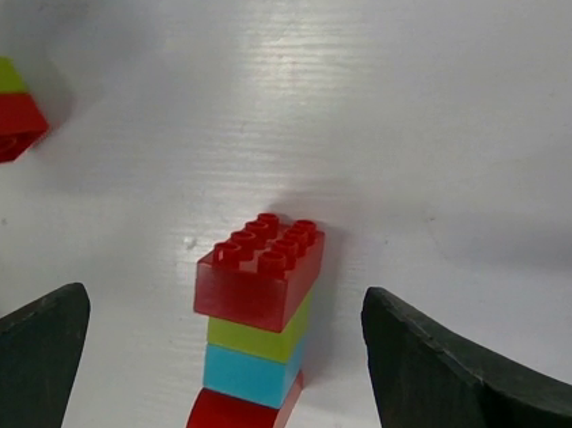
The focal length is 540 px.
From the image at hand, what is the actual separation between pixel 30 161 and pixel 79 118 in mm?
37

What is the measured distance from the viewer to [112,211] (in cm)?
25.2

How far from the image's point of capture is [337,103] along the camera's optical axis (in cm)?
21.6

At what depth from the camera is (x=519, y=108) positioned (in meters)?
0.200

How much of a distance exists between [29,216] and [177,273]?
0.087 m

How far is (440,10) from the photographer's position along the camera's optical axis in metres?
0.200

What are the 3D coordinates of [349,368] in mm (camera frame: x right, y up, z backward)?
(28, -69, -237)

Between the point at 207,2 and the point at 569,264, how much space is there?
0.175 metres

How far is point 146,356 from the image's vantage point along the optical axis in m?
0.264

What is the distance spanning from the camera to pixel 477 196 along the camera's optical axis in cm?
21.0

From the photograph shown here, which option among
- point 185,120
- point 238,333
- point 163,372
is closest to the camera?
point 238,333

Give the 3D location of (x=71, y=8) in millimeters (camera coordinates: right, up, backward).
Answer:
(-97, 93, -236)

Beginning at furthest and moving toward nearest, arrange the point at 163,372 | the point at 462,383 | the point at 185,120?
the point at 163,372, the point at 185,120, the point at 462,383

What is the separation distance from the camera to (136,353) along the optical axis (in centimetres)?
26.5

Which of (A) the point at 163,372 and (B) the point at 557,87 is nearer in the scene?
(B) the point at 557,87

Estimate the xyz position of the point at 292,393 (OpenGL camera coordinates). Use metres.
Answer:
(0.003, -0.076, -0.223)

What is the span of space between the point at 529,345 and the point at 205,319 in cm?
13.8

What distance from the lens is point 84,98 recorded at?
243mm

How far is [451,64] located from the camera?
203 millimetres

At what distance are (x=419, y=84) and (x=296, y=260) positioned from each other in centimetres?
8.1

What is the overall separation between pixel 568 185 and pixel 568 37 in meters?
0.051

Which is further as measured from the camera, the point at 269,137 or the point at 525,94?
the point at 269,137

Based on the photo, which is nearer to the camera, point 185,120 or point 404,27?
point 404,27
